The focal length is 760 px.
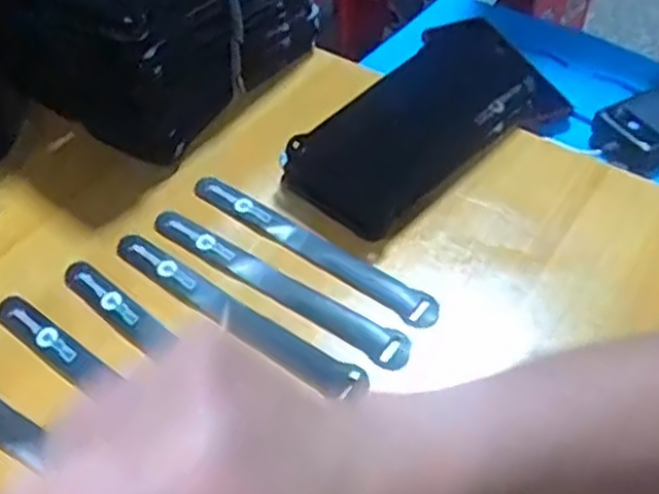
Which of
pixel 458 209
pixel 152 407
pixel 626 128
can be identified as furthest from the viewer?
pixel 626 128

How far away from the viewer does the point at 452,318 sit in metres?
0.479

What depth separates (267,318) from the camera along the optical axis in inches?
18.78

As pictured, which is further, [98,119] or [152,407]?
[98,119]

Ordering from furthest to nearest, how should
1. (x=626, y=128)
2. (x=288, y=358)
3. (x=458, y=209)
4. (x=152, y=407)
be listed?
(x=626, y=128), (x=458, y=209), (x=288, y=358), (x=152, y=407)

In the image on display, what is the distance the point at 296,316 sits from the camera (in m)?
0.479

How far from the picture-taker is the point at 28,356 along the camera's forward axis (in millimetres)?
466

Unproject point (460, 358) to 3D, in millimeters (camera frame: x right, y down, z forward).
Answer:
(79, 67, 460)

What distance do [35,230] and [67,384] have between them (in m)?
0.143

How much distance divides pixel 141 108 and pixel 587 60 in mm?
548

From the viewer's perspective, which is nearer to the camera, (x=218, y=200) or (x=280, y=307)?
(x=280, y=307)

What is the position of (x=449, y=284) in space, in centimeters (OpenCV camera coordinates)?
(7.7, 2.4, 48.8)

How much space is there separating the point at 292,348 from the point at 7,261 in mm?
221

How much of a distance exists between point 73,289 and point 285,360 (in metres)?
0.157

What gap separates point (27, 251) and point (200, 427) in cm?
39.0

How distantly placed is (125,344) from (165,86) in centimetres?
19.5

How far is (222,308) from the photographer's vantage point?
1.590 ft

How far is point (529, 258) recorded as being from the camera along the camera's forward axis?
0.520 m

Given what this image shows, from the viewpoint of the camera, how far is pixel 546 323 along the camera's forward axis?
483 millimetres

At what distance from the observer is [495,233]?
0.532m

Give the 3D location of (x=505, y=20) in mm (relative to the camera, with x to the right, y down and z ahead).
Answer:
(207, -268, 902)

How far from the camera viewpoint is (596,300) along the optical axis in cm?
50.9
